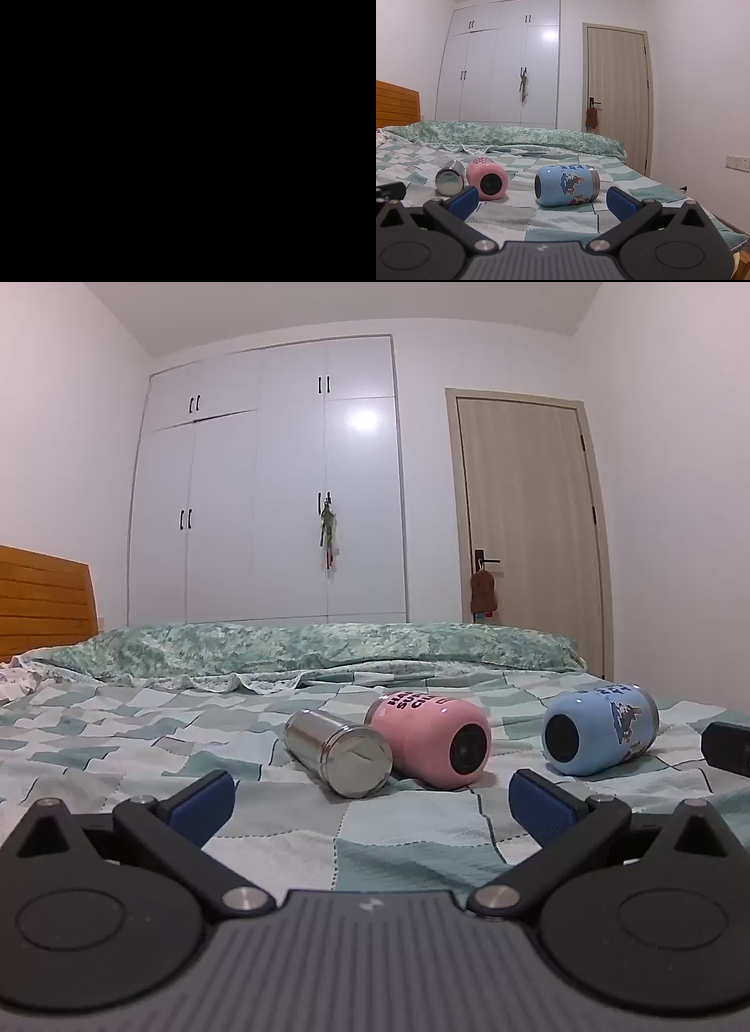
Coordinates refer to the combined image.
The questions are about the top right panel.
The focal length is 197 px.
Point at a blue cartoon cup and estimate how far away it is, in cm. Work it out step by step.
Pixel: (567, 185)
Opposite edges: (566, 165), (567, 205)
Apparent size = sqrt((567 - 566)^2 + (205 - 165)^2) = 40 px
True size: about 7.6 cm
Distance = focal length * true size / apparent size = 197 * 7.6 / 40 = 37.4 cm
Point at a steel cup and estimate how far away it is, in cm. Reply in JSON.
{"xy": [450, 180], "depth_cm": 37.9}
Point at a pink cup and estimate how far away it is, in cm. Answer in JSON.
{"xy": [488, 181], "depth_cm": 37.6}
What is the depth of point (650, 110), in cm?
224.1
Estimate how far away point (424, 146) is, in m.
1.077
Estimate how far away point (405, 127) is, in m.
1.337
